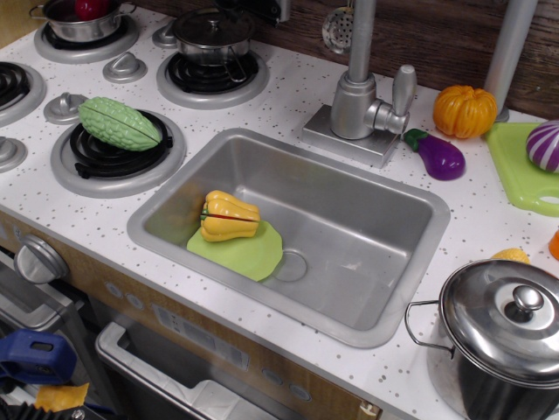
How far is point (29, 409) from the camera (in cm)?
26.3
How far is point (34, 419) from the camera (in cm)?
26.0
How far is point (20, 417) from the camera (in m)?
0.261
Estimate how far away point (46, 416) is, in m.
0.261
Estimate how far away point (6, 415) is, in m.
0.261
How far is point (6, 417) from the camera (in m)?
0.260
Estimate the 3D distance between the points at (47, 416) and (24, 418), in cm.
1.1
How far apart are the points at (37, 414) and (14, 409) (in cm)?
1.2
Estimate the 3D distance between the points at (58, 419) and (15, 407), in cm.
2.4
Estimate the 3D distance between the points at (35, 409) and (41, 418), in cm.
0.6
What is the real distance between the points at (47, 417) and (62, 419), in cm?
0.8
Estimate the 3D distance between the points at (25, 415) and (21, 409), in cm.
0.4
